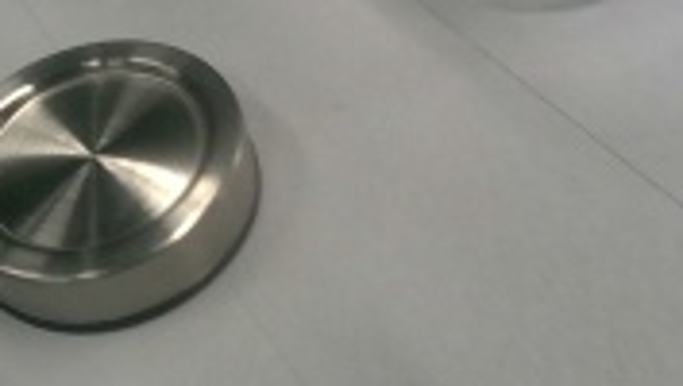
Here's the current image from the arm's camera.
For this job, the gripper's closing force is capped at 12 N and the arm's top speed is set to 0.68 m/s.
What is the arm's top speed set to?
The arm's top speed is set to 0.68 m/s.

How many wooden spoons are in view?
There are no wooden spoons in view.

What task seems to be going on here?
It may be about picking up or moving the round metal object, but no action is clearly visible.

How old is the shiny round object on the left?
Can't tell from the photo.

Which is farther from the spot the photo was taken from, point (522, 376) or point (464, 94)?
point (464, 94)

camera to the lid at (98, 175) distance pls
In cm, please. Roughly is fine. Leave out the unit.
19

